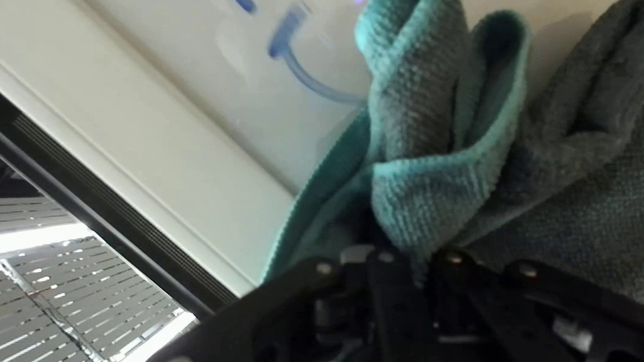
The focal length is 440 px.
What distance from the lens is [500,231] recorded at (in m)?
0.15

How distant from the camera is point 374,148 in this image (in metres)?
0.13

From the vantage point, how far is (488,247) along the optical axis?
15.0 cm

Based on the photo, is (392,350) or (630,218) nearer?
(392,350)

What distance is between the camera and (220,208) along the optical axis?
0.538 ft

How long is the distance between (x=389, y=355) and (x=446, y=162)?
0.06 m

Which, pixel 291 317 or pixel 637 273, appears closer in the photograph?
pixel 291 317

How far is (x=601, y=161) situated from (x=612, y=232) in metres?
0.03

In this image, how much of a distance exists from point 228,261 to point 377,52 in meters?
0.09

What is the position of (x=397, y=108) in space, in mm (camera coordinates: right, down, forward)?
(20, -20, 121)

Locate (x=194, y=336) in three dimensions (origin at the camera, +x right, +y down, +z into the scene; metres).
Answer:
(-0.026, 0.032, 0.090)

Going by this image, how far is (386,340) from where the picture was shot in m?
0.08

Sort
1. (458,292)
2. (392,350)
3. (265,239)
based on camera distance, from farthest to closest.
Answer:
(265,239) → (458,292) → (392,350)

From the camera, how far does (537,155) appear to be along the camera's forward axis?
0.13 m

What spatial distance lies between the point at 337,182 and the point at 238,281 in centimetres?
5.5

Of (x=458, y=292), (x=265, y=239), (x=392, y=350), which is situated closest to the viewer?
(x=392, y=350)

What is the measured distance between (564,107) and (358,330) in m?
0.09

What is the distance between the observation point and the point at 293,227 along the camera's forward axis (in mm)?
147

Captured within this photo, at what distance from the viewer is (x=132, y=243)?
0.81m

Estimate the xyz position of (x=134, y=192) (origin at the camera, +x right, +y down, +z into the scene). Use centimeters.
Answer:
(-6.7, 0.4, 15.9)

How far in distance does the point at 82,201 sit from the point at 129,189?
2.392 ft

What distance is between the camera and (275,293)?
0.350 ft
